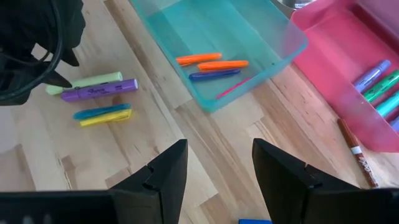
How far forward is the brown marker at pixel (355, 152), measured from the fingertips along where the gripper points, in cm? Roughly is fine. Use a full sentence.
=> Along where the gripper points, the separation between its tips and the brown marker at pixel (355, 152) is 16 centimeters.
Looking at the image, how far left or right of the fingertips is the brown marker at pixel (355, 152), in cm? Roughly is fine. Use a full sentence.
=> The side offset from the fingertips to the brown marker at pixel (355, 152) works out to 22 centimeters to the right.
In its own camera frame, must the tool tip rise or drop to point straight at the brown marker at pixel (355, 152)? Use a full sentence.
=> For pointing at the brown marker at pixel (355, 152), the required shift in the wrist image is down.
